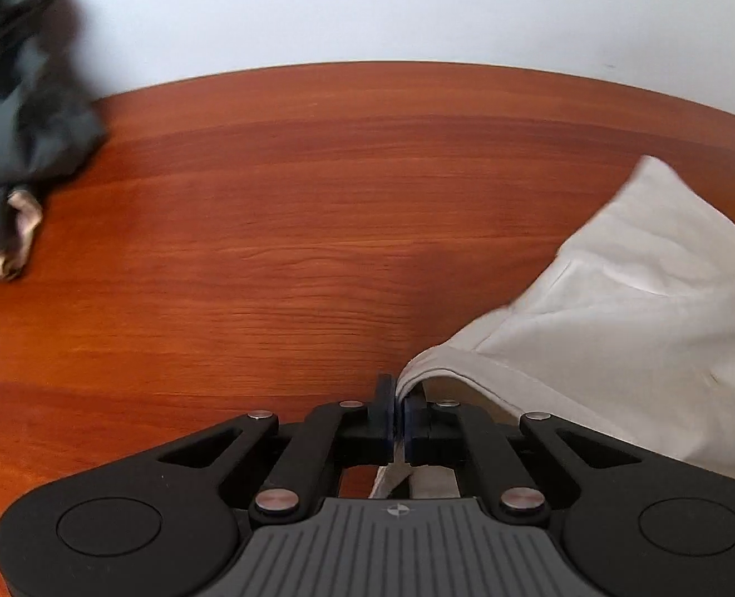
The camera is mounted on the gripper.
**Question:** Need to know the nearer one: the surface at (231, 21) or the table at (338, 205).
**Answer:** the table at (338, 205)

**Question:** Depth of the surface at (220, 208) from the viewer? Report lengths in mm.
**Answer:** 291 mm

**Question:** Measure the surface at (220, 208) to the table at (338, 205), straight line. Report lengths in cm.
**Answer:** 9 cm

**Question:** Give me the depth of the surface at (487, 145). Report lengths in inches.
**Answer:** 13 in

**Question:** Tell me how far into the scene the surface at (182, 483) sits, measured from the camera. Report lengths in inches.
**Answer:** 3 in

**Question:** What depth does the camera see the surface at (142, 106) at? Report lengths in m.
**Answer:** 0.37 m

